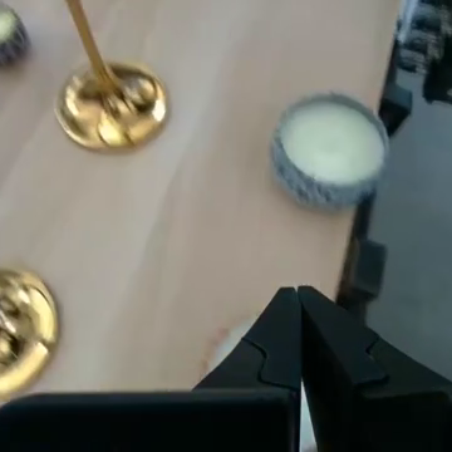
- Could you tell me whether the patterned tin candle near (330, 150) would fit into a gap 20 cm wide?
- yep
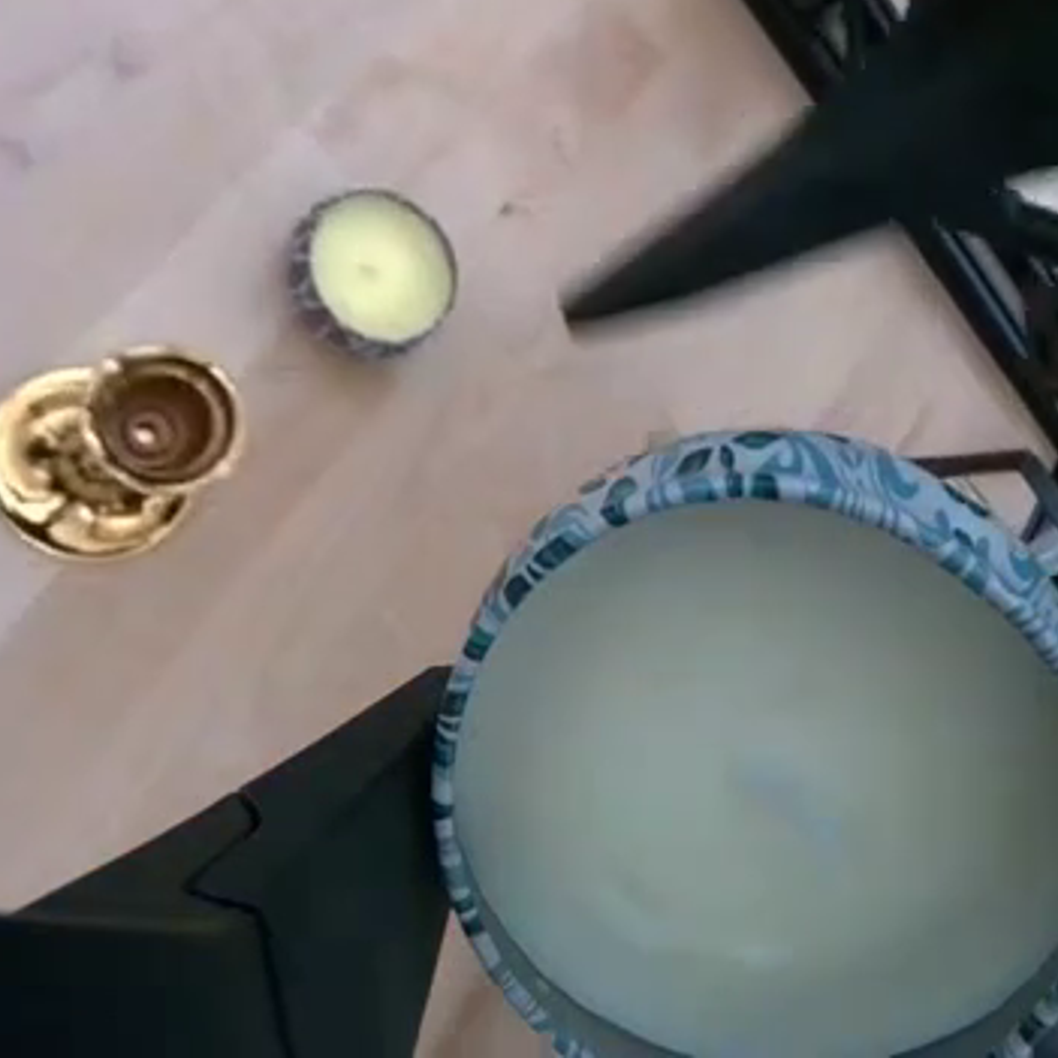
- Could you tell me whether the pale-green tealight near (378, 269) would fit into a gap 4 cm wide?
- nope
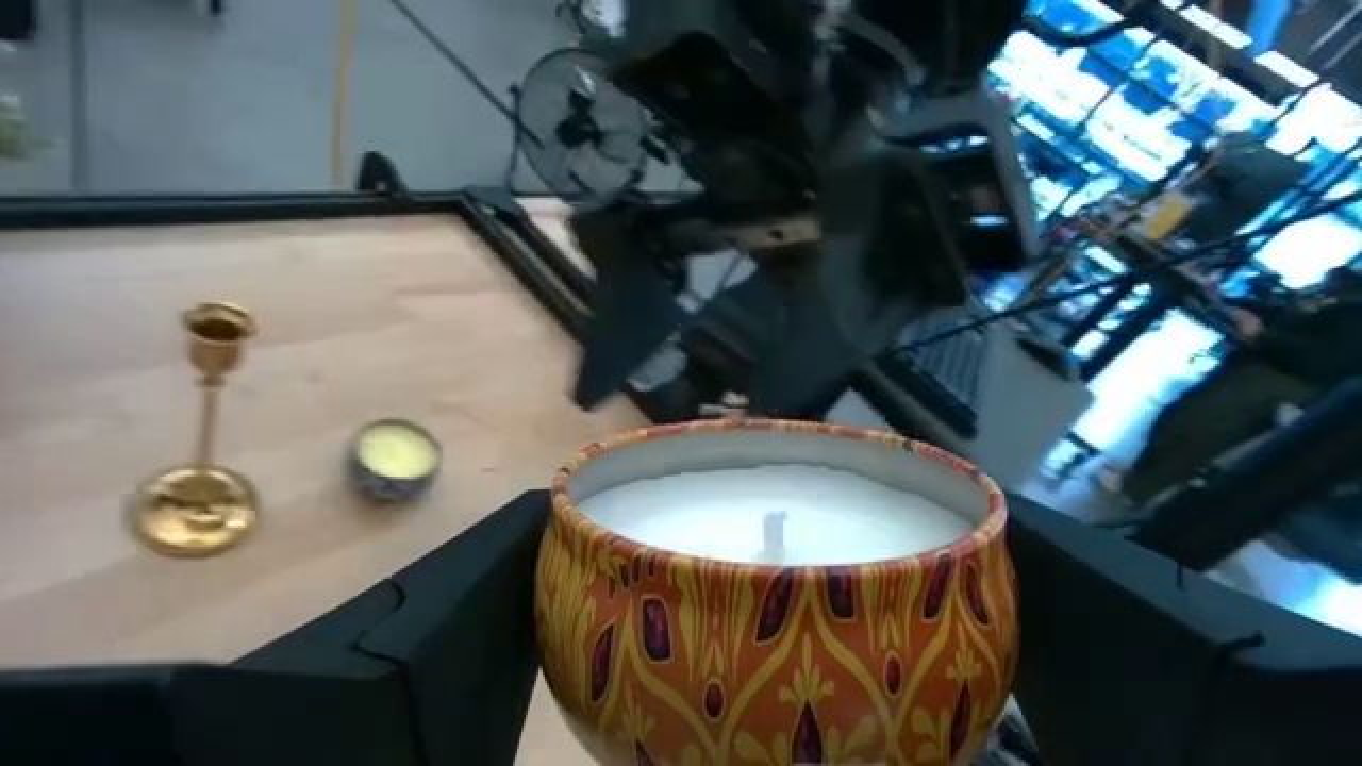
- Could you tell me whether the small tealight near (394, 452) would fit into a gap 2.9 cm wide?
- nope
